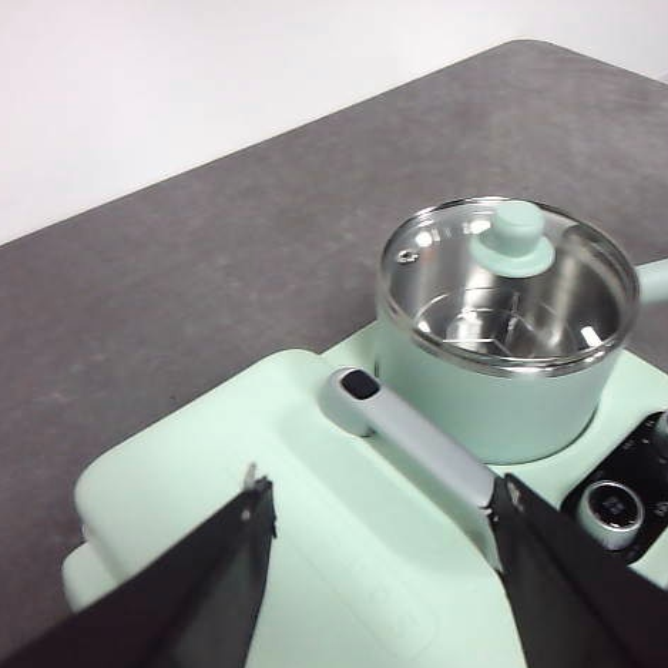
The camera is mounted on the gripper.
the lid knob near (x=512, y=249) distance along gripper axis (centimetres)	26.2
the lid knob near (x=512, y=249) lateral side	right
